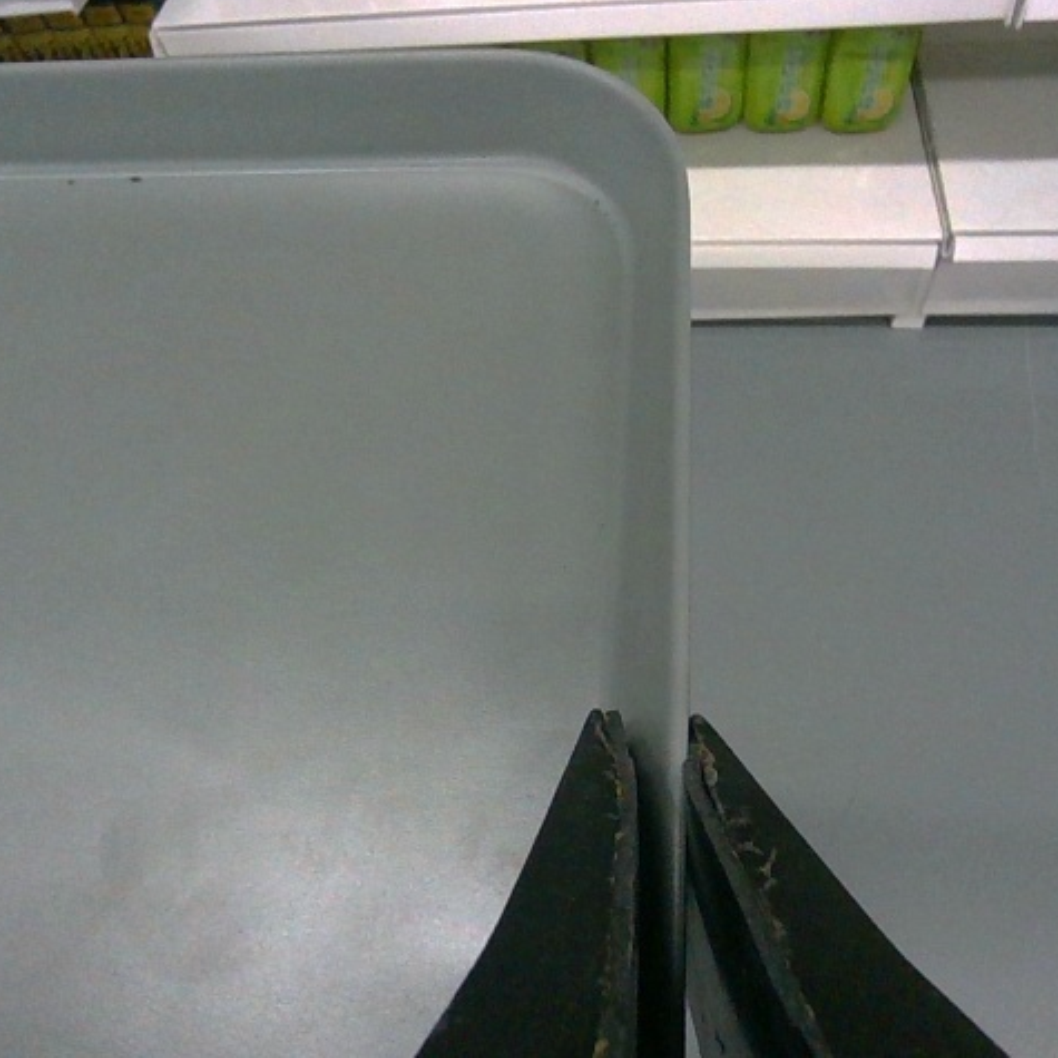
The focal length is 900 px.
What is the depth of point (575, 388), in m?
0.13
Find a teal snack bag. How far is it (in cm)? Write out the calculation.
Pixel: (785, 61)
Edges: (747, 81), (823, 81)
Size in pixels = 823 - 747 = 76 px
Physical size: about 9.2 cm
Depth = focal length * physical size / size in pixels = 900 * 9.2 / 76 = 108.9 cm
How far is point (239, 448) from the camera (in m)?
0.13
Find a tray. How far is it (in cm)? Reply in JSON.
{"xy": [259, 379], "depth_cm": 13.3}
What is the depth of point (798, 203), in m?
1.09
